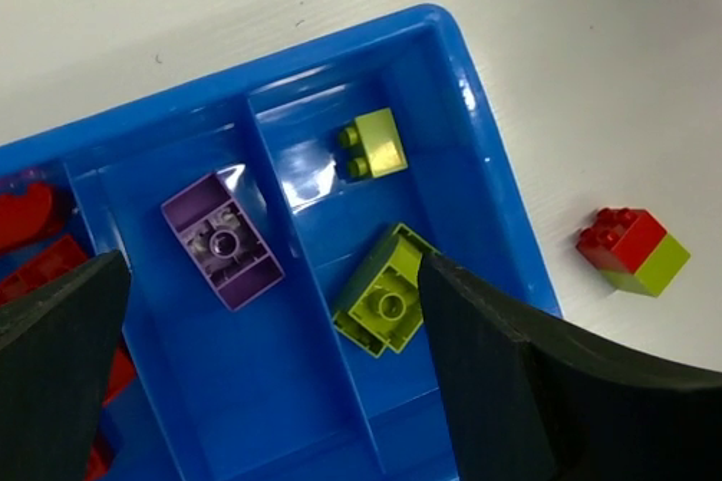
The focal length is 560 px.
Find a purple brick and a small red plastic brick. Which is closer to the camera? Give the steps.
Purple brick: at (216, 231), depth ~ 26.2 cm
Small red plastic brick: at (625, 234), depth ~ 30.0 cm
Comparison: 26.2 < 30.0
Closer: purple brick
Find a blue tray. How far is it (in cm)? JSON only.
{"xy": [257, 428], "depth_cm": 29.9}
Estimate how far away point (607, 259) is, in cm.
30.9
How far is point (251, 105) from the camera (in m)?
0.266
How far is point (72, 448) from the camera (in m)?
0.114
